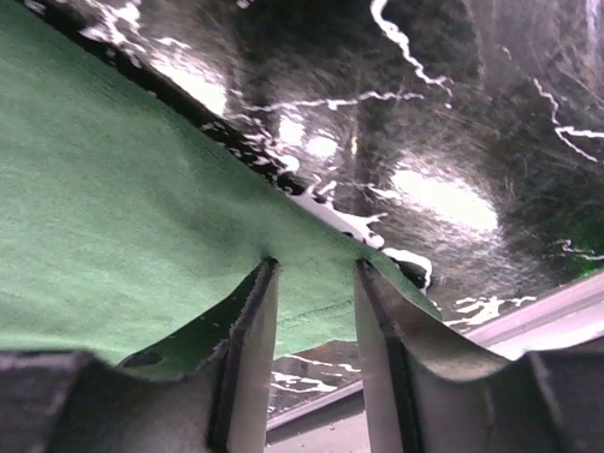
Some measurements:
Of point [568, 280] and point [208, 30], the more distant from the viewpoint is point [568, 280].
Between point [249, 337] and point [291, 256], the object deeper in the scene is point [291, 256].
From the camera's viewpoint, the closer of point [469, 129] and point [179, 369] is point [179, 369].
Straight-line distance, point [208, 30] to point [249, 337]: 2 inches.
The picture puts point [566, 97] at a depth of 4 inches.
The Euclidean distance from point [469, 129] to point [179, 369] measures 3 inches.
